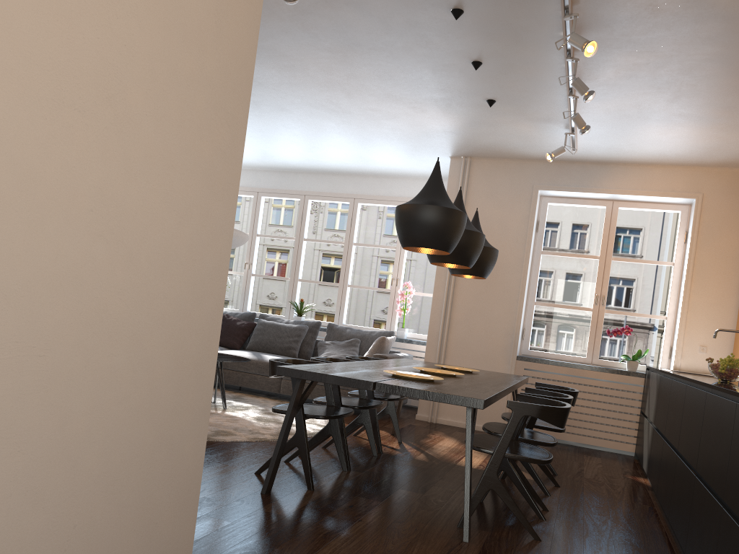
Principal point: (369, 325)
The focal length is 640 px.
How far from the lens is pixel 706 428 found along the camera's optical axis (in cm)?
291

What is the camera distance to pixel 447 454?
16.6ft

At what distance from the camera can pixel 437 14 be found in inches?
146

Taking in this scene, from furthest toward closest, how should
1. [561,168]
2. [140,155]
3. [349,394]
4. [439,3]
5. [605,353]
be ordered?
[605,353] → [561,168] → [349,394] → [439,3] → [140,155]

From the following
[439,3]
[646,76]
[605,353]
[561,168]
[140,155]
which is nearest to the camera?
[140,155]

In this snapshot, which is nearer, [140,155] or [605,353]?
[140,155]

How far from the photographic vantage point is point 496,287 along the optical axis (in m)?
6.51

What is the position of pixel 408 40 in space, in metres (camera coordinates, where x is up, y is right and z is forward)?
(1.83, 0.25, 4.09)

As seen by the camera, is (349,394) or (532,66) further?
(349,394)

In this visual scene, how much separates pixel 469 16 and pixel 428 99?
1434 millimetres

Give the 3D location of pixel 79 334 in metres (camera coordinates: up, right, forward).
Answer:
(-0.02, -0.56, 1.23)

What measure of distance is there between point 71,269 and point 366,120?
5.01 metres

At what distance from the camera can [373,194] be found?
26.2 feet

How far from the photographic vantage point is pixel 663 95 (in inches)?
174

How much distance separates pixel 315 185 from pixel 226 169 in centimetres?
676

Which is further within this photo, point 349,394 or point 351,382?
point 349,394

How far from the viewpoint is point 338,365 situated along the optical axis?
390cm

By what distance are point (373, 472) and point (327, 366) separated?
895 mm

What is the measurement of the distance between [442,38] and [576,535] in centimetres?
304

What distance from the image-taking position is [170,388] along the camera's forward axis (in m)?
1.52

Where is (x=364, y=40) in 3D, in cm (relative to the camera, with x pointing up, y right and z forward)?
(186, -4, 417)

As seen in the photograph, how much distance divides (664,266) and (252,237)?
5093 centimetres

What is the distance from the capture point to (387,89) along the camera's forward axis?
16.4 ft
